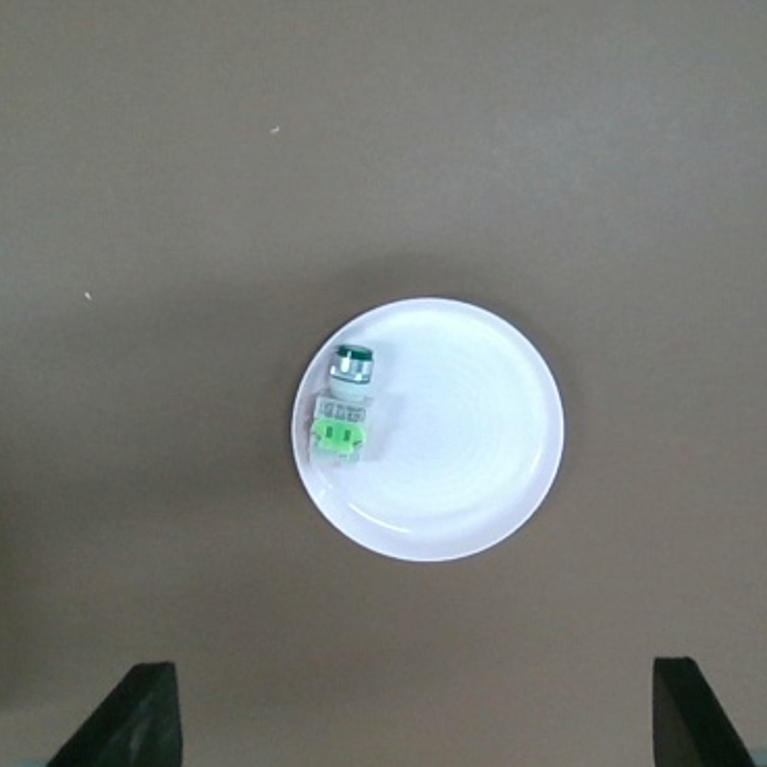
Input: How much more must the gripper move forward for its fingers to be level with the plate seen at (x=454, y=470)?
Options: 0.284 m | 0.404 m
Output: 0.404 m
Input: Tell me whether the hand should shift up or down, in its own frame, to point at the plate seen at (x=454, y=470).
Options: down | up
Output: down
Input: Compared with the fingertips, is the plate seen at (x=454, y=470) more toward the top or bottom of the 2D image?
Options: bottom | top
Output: top
